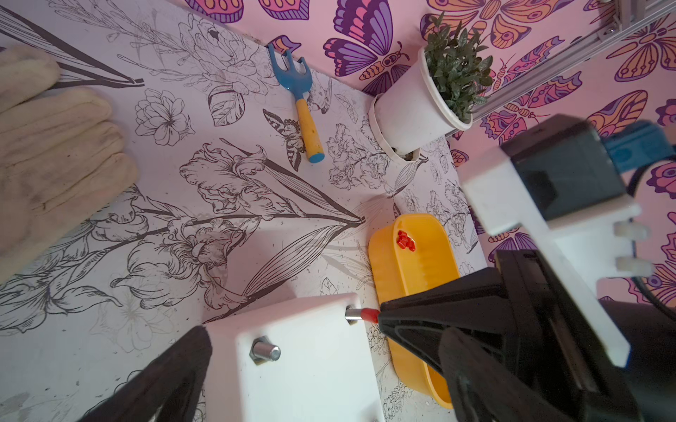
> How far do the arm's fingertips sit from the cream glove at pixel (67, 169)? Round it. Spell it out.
Twenty-five centimetres.
